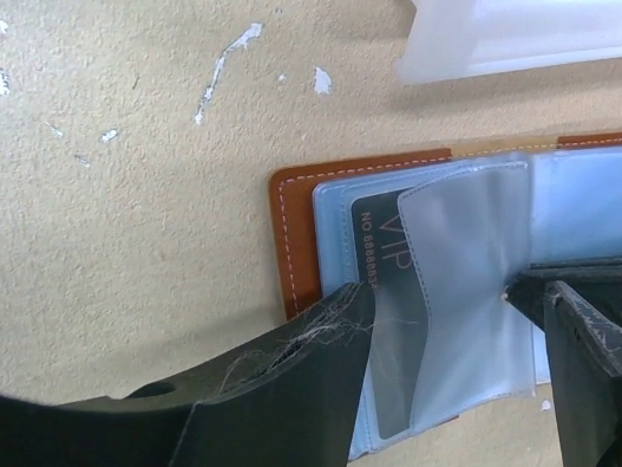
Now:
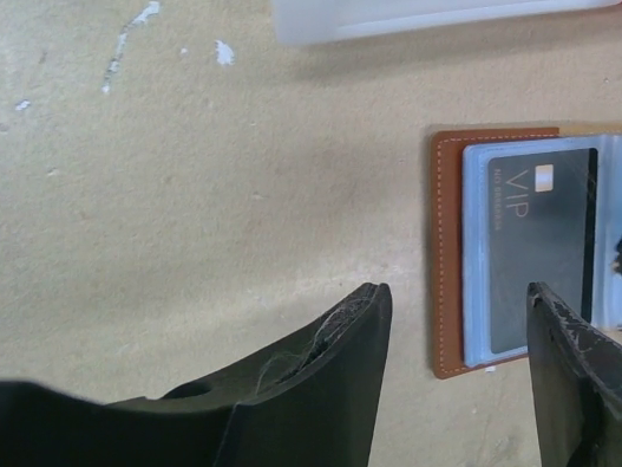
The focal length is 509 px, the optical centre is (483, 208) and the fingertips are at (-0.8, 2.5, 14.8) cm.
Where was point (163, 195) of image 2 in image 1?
[247, 234]
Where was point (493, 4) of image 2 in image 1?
[611, 45]
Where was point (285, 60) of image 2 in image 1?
[381, 90]
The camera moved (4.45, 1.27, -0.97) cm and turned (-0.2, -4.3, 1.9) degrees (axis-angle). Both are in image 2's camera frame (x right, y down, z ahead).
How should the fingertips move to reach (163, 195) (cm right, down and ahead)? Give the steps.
Same point in image 1: (247, 234)
Lens distortion: small
Without the rotation = (247, 234) rotated by (0.2, 4.3, -1.9) degrees = (293, 238)
Disparity in x = 293 − 163 = 130 px
Pixels from centre = 293 − 483 = -190 px
Depth = (focal length × move right − pixels from centre × move ahead) ÷ disparity = (509 × 4.45 − (-190) × (-0.97)) ÷ 130 = (2265.05 − 184.3) ÷ 130 = 2080.75 ÷ 130 = 16.0 cm
Right of the camera = (x − centre x) × depth ÷ focal length = (163 − 483) × 16.0 ÷ 509 = -10.1 cm
Down from the camera = (y − centre y) × depth ÷ focal length = (195 − 208) × 16.0 ÷ 509 = -0.4 cm
Offset = (right, down, depth) − fingertips = (-10.1, -0.4, 16.0) − (-0.8, 2.5, 14.8) = (-9.3, -2.9, 1.2) cm
Is that point where the fingertips would close? no
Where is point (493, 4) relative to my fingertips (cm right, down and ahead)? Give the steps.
Same point in image 1: (611, 45)
Lens distortion: small
Without the rotation = (611, 45) rotated by (0.2, 4.3, -1.9) degrees = (647, 35)
Disparity in x = 647 − 493 = 154 px
Pixels from centre = 647 − 483 = 164 px
Depth = (focal length × move right − pixels from centre × move ahead) ÷ disparity = (509 × 4.45 − 164 × (-0.97)) ÷ 154 = (2265.05 − (-159.08)) ÷ 154 = 2424.13 ÷ 154 = 15.7 cm
Right of the camera = (x − centre x) × depth ÷ focal length = (493 − 483) × 15.7 ÷ 509 = 0.3 cm
Down from the camera = (y − centre y) × depth ÷ focal length = (4 − 208) × 15.7 ÷ 509 = -6.3 cm
Offset = (right, down, depth) − fingertips = (0.3, -6.3, 15.7) − (-0.8, 2.5, 14.8) = (1.1, -8.8, 0.9) cm
Is that point where the fingertips would close? no
